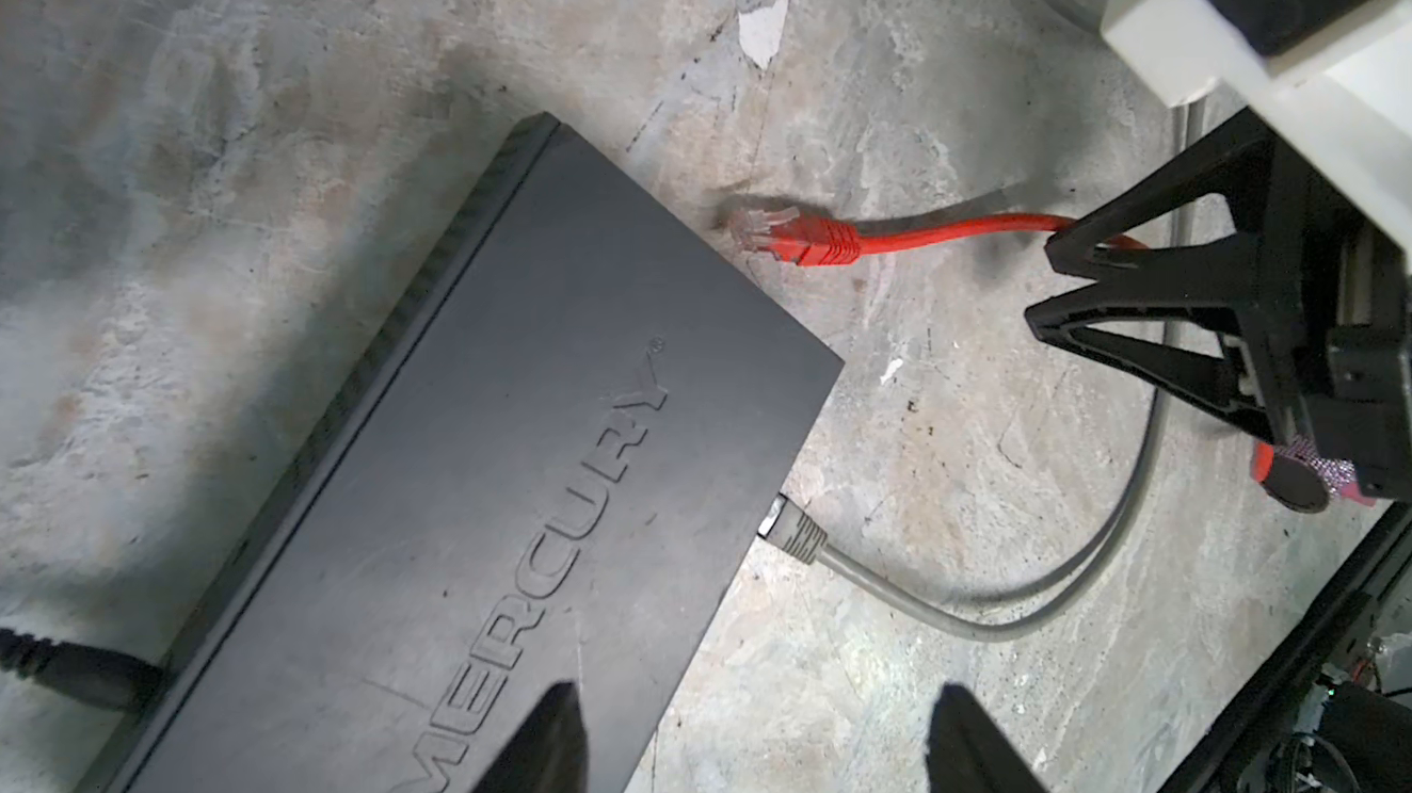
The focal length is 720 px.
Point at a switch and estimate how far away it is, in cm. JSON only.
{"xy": [468, 535], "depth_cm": 15.3}
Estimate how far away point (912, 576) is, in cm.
26.4
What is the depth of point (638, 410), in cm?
17.1
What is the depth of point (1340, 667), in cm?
46.7
